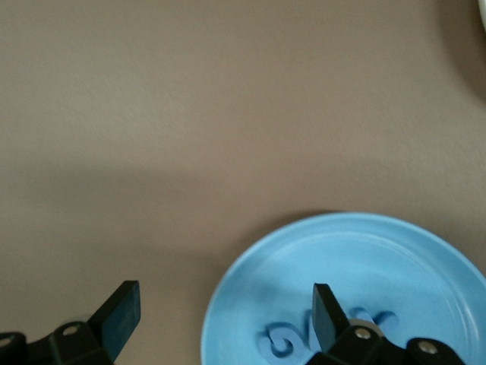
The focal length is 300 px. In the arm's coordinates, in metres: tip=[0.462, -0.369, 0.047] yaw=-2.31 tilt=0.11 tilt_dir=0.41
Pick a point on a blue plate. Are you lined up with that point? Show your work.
Blue plate: at (385, 266)
Going straight down, the gripper lands at: (234, 277)
Gap right in the picture ≈ 0.103 m
Gap up in the picture ≈ 0.002 m
Picture right, in the arm's axes = (cos(yaw), sin(yaw)) = (cos(-2.31), sin(-2.31)) = (-0.674, -0.739)
Picture up, in the arm's axes = (-sin(yaw), cos(yaw)) = (0.739, -0.674)
Move = gap right × picture right + gap up × picture up = 0.103 × (-0.674, -0.739) + 0.002 × (0.739, -0.674) = (-0.068, -0.077) m
Target = tip + move = (0.462, -0.369) + (-0.068, -0.077) = (0.394, -0.446) m
Distance to move = √((-0.068)² + (-0.077)²) = 0.103 m
Lined up (within 0.02 m)? 0.103 ≥ 0.02, so no
